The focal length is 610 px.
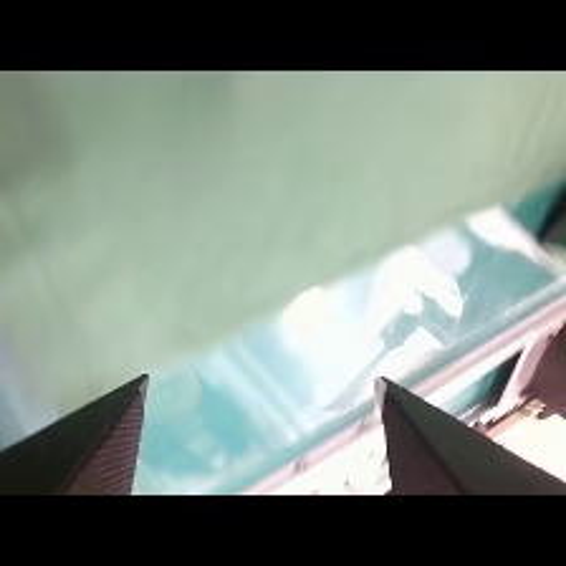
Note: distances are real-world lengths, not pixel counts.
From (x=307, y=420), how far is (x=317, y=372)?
0.186ft

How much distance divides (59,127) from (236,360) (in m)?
0.19

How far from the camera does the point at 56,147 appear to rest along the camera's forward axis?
225mm

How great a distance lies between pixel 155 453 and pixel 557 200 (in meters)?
0.37

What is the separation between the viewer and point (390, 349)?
48.5 centimetres

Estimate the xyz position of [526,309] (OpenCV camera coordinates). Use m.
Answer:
(0.263, 0.017, 0.606)

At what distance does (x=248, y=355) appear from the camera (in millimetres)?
375

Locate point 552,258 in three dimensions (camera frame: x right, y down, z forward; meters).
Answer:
(0.271, -0.032, 0.570)

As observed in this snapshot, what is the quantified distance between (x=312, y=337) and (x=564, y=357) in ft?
1.34

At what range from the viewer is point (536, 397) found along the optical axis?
0.75 metres

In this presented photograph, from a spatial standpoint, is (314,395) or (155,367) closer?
(155,367)

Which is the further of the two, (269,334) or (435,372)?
(435,372)

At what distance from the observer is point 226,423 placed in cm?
40.8

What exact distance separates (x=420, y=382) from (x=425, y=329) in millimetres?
79

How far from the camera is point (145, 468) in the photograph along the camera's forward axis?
0.39 metres

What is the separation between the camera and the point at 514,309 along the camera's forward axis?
586 millimetres

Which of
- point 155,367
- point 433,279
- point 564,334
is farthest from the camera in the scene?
point 564,334

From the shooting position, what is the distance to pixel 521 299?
1.920 feet

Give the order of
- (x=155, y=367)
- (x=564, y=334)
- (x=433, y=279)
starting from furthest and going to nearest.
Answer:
(x=564, y=334), (x=433, y=279), (x=155, y=367)

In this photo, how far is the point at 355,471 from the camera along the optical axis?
57.8 centimetres

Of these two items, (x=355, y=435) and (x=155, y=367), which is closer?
(x=155, y=367)

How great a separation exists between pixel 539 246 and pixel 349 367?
21.3cm

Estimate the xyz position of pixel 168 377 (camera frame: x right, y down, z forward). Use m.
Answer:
(-0.054, 0.048, 0.343)
